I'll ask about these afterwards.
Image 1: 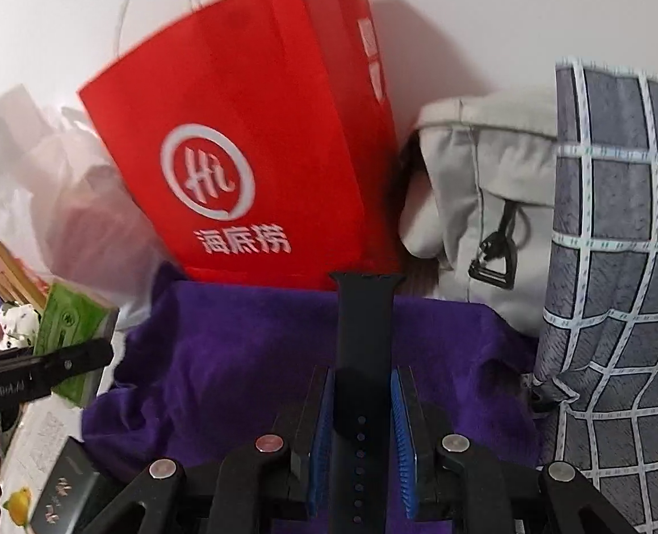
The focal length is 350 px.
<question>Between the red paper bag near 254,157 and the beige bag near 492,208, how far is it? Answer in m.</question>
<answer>0.162 meters</answer>
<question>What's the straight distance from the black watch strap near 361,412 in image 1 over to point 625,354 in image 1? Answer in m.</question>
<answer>0.163 meters</answer>
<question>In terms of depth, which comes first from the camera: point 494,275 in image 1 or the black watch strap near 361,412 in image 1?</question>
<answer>the black watch strap near 361,412 in image 1</answer>
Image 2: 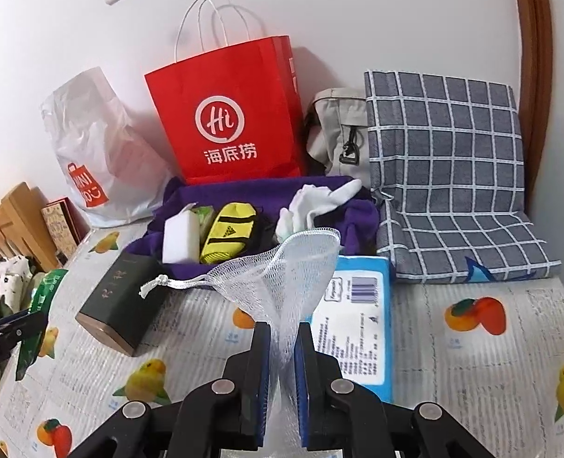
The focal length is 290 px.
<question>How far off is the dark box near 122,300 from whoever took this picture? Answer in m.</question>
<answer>0.296 meters</answer>
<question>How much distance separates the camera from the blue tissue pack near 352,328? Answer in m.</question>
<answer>0.227 meters</answer>
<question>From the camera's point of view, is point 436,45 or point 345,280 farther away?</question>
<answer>point 436,45</answer>
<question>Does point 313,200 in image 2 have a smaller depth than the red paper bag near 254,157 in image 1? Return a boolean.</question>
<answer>false</answer>
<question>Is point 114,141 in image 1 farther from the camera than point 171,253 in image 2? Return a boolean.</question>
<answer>false</answer>
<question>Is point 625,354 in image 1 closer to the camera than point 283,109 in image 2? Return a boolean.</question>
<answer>true</answer>
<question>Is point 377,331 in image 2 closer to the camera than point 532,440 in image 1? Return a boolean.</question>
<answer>false</answer>
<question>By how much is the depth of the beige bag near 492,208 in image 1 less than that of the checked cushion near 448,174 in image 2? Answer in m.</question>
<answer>0.157 meters</answer>
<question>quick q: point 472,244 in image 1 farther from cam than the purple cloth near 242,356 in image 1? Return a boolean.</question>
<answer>false</answer>
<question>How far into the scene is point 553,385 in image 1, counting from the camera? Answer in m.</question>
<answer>0.168 meters</answer>
